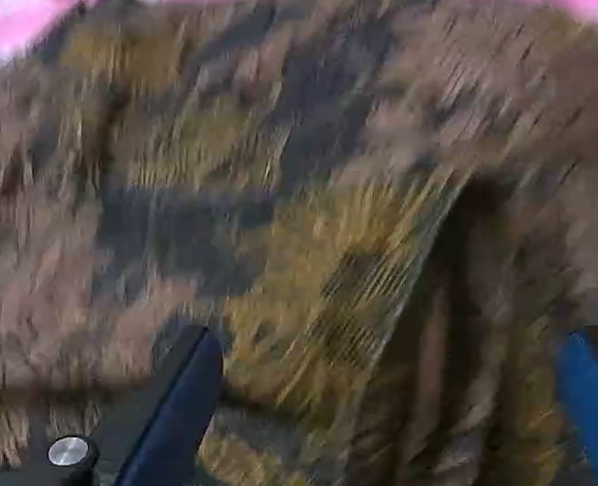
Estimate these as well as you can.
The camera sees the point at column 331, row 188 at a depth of 0.192 metres.
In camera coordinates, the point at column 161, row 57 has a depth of 0.251 metres.
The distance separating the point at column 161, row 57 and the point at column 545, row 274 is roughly 0.193 metres.
